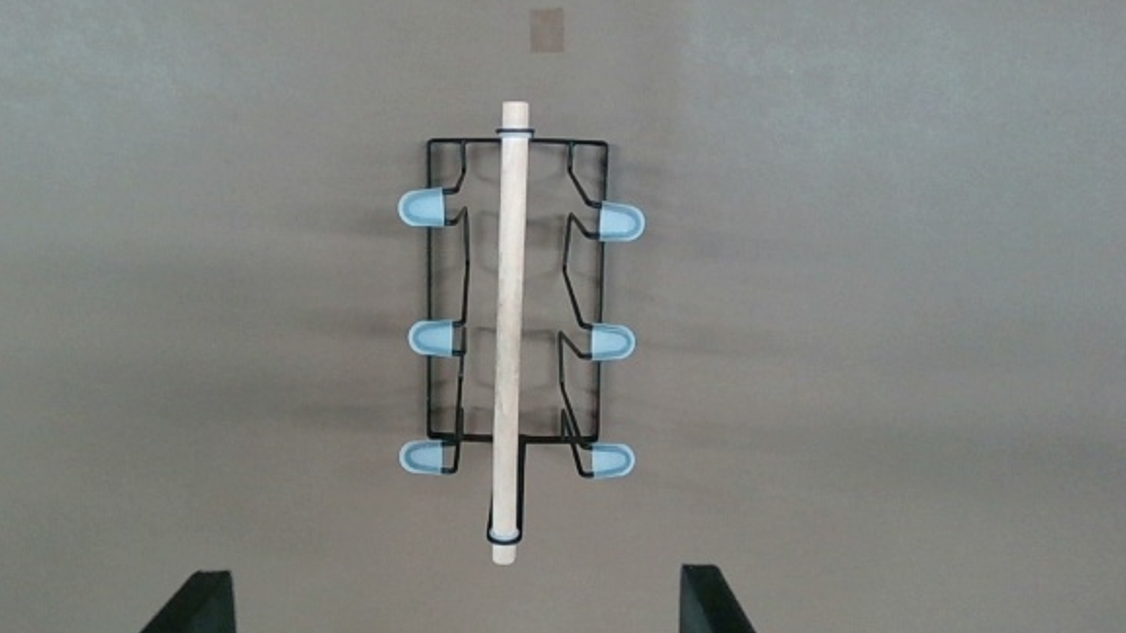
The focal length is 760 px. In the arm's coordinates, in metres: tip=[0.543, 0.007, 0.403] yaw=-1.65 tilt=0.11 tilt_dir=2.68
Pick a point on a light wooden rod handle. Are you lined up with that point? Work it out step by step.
Light wooden rod handle: at (507, 343)
Spot straight below the gripper: (507, 326)
Gap right in the image ~ 0.000 m
Gap up in the image ~ -0.010 m
Image right, in the arm's axes = (cos(yaw), sin(yaw)) = (cos(-1.65), sin(-1.65)) = (-0.079, -0.997)
Image up, in the arm's axes = (-sin(yaw), cos(yaw)) = (0.997, -0.079)
Move = gap right * image right + gap up * image up = 0.000 * (-0.079, -0.997) + (-0.010) * (0.997, -0.079) = (-0.010, 0.001) m
Target = tip + move = (0.543, 0.007) + (-0.010, 0.001) = (0.533, 0.008) m
Length of the move = sqrt((-0.010)**2 + 0.001**2) = 0.010 m
Lined up (within 0.02 m)? 0.010 < 0.02, so yes
